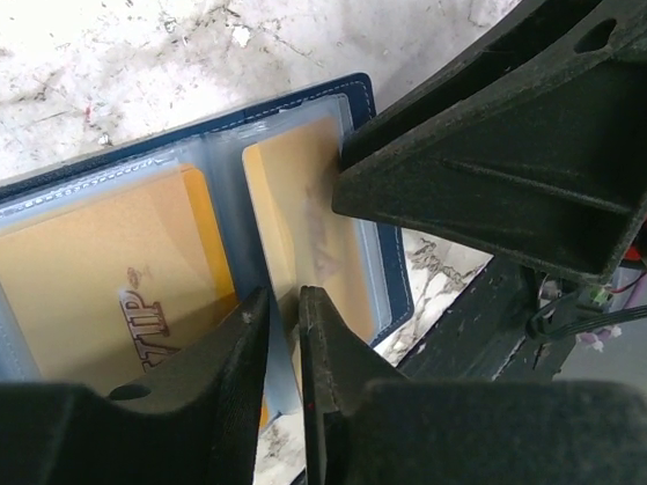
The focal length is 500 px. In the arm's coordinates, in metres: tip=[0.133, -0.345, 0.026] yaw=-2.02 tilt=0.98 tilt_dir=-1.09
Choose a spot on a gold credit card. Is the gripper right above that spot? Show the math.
Gold credit card: pixel (309, 239)
Where the gripper would land: (274, 293)
Gap right in the picture ≈ 0.018 m
Gap up in the picture ≈ 0.014 m
Picture right, in the arm's axes = (cos(yaw), sin(yaw)) = (cos(-2.02), sin(-2.02)) = (-0.434, -0.901)
Picture up, in the arm's axes = (-sin(yaw), cos(yaw)) = (0.901, -0.434)
Move = gap right · picture right + gap up · picture up = 0.018 · (-0.434, -0.901) + 0.014 · (0.901, -0.434) = (0.005, -0.022) m
Goal = tip + move = (0.133, -0.345) + (0.005, -0.022) = (0.138, -0.367) m
Length of the move = √(0.005² + (-0.022)²) = 0.023 m
Lined up (within 0.02 m)? 0.023 ≥ 0.02, so no
